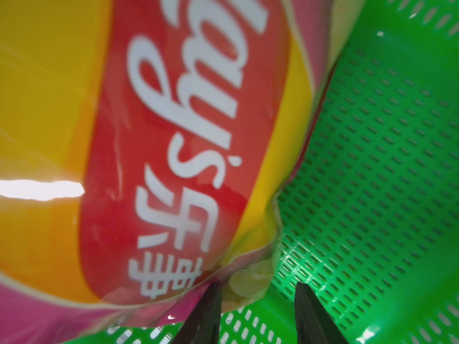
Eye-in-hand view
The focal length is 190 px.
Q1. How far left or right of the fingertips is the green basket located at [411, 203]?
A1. 10.2 centimeters to the right, more or less.

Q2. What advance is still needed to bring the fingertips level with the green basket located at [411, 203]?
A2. 4.8 centimeters forward.

